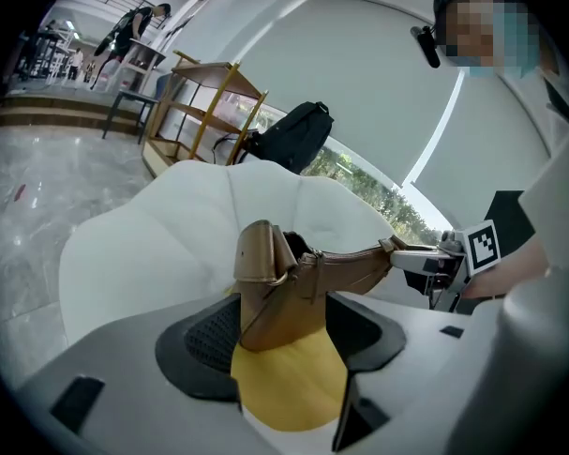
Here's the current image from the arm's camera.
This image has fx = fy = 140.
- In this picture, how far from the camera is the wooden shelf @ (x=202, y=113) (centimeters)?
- About 42.0 cm.
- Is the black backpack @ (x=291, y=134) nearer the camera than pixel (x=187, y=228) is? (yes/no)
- No.
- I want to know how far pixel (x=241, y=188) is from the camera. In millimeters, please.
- About 361 mm.
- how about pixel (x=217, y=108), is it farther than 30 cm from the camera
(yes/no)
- Yes.
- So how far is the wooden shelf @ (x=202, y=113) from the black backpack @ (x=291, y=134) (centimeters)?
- About 47.0 cm.
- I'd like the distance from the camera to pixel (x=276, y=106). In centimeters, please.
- About 80.9 cm.
